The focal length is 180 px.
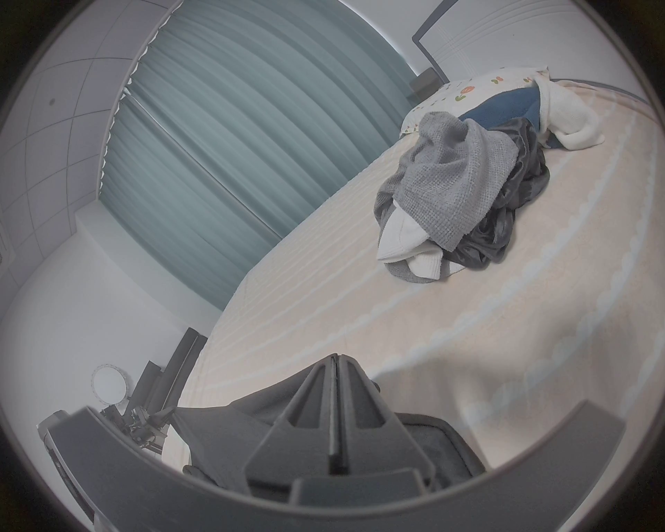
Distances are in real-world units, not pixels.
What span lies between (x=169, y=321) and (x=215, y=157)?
6.574ft

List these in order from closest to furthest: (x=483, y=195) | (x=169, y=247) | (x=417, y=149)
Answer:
(x=483, y=195) → (x=417, y=149) → (x=169, y=247)

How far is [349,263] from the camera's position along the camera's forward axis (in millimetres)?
375

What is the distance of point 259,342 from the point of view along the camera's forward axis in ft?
1.413

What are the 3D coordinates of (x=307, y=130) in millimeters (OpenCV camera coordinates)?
(-179, -997, 1124)

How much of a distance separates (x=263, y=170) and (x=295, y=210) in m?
0.421

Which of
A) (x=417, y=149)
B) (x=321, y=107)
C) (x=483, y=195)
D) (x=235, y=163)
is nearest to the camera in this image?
(x=483, y=195)

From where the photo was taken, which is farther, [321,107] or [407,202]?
[321,107]

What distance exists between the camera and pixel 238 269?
6.076 feet

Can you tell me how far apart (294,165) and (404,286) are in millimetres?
1372

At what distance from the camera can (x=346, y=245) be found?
0.441m

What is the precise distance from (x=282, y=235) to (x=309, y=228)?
81.4cm

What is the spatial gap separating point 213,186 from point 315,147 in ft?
3.108

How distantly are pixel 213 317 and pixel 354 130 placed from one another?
8.882 feet

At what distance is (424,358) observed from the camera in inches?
5.97

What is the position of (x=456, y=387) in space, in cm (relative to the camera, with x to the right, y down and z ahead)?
(10.3, 10.1, 11.4)

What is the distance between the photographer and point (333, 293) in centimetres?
34.0

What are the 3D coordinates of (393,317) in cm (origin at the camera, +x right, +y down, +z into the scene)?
(7.6, 6.3, 21.1)

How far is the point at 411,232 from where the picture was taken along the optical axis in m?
0.179

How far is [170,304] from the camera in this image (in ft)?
5.791

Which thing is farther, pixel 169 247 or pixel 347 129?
pixel 169 247

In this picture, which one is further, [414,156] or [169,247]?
[169,247]

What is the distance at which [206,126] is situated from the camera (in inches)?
40.48
